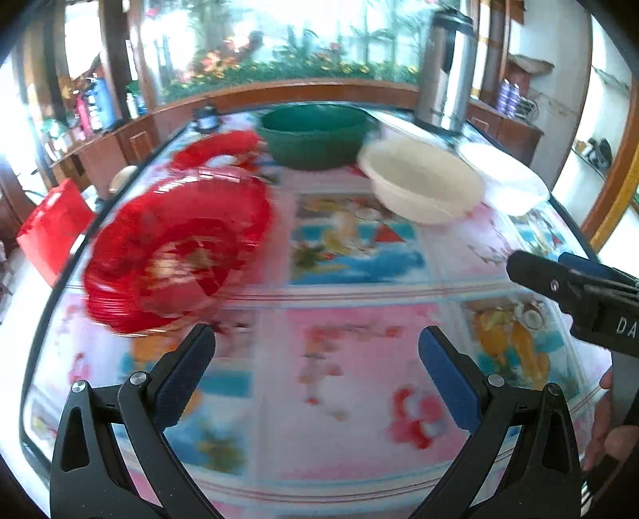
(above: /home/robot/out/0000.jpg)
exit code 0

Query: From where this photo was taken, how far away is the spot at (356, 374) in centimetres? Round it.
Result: 15 centimeters
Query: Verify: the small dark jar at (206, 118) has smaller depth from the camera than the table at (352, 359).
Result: no
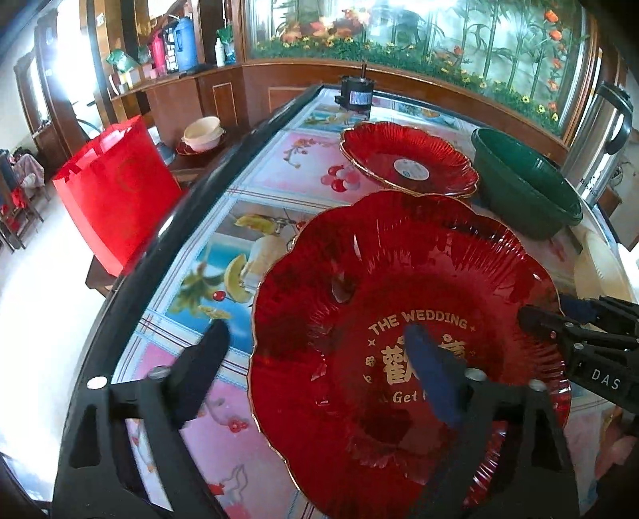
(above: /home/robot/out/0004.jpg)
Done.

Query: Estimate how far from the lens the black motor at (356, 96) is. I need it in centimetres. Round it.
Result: 34 centimeters
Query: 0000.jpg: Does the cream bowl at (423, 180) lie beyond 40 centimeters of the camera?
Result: no
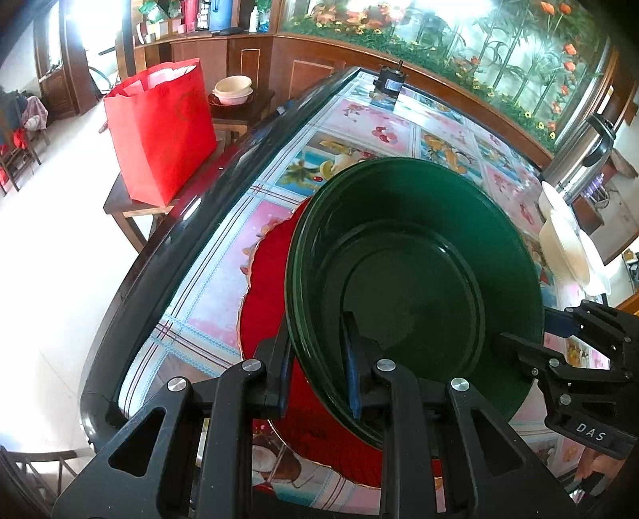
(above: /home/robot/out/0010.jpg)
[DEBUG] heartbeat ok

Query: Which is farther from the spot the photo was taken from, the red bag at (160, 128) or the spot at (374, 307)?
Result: the red bag at (160, 128)
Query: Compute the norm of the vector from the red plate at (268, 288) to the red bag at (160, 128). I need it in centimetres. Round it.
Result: 44 centimeters
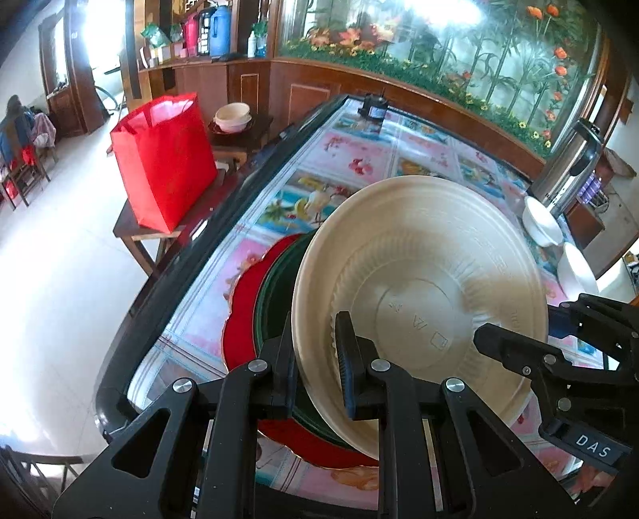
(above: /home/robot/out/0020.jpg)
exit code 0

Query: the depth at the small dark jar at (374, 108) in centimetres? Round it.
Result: 47 centimeters
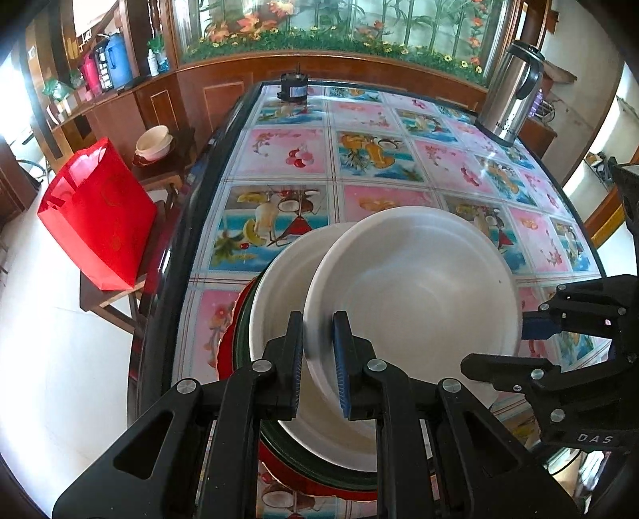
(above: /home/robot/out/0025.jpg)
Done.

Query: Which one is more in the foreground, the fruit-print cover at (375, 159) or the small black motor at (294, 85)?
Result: the fruit-print cover
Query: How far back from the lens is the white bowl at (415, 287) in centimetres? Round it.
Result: 15 centimeters
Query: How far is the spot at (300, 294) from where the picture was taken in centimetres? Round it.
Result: 16 centimeters
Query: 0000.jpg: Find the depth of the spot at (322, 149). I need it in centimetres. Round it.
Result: 28 centimeters
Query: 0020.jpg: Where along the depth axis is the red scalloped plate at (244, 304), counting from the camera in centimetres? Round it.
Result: 17 centimeters
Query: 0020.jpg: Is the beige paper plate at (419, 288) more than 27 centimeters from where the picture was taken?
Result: no
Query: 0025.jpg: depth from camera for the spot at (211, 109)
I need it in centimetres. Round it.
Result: 106 centimeters
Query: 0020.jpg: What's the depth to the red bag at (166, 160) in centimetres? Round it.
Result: 42 centimeters
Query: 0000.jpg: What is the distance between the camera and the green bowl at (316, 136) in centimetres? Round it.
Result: 26 centimeters
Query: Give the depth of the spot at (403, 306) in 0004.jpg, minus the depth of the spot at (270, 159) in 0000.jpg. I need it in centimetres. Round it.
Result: -19 centimeters
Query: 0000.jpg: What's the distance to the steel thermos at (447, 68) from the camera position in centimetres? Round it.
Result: 31 centimeters
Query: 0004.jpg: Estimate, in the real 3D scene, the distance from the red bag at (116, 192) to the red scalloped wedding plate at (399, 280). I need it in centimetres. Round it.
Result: 46 centimeters
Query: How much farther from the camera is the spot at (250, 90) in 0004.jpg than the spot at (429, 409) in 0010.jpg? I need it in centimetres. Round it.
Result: 95 centimeters
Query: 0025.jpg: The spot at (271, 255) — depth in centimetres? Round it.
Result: 24 centimeters
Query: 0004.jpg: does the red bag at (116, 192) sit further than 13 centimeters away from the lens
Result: yes
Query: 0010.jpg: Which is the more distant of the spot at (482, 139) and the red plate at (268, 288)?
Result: the spot at (482, 139)
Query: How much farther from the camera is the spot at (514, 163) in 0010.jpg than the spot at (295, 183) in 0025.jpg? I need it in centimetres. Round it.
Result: 12 centimeters
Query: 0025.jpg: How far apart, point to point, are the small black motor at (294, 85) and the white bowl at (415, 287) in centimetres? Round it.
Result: 47 centimeters
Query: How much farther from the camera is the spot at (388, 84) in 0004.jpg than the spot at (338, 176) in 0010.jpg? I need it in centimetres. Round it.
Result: 73 centimeters
